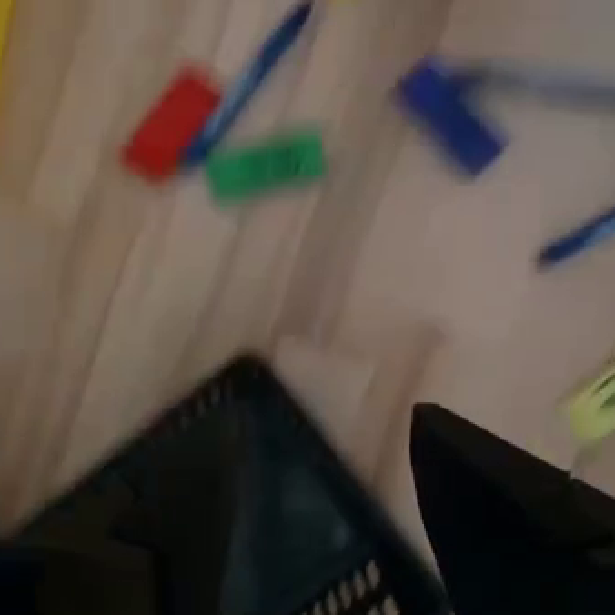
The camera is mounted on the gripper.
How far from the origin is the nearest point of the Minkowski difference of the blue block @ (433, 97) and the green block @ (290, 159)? 4 centimetres
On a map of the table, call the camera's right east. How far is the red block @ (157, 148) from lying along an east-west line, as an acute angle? 55 degrees
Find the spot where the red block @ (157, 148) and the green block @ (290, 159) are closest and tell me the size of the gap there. 1 centimetre
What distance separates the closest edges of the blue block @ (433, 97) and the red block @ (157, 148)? 7 centimetres
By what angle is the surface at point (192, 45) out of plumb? 90 degrees
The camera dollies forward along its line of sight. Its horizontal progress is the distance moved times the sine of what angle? 3 degrees
